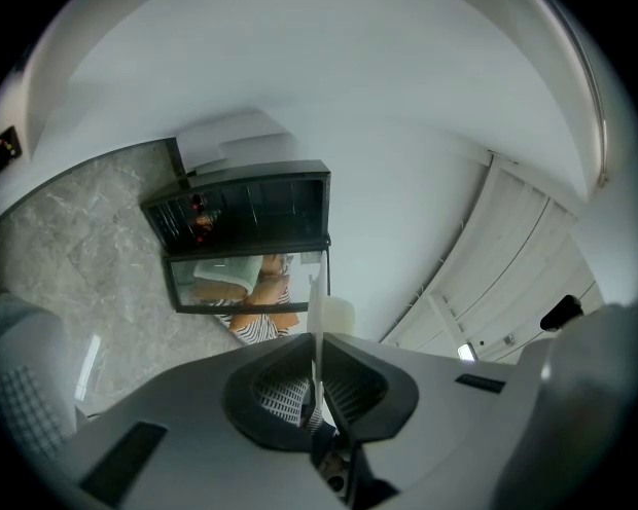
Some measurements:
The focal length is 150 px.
<question>Distance from camera to point (349, 194): does it exceed 200 cm? Answer yes or no.</question>
<answer>No.</answer>
<question>how far away is point (427, 333) from the camera in this shot</question>
<answer>234.2 cm.</answer>
<question>Say how far point (348, 122) is from point (433, 238).</question>
<answer>156.4 cm.</answer>
<question>Does point (234, 151) appear closer to the camera than point (433, 238) in this picture? Answer yes or no.</question>
<answer>Yes.</answer>
<question>I want the one farther from the camera, point (379, 256) or point (348, 122).</question>
<answer>Point (379, 256).</answer>
<question>what depth is point (195, 270) at</question>
<answer>82.0 cm.</answer>
<question>Give an estimate of the distance between point (234, 151) and point (427, 333).</question>
<answer>365.8 cm.</answer>
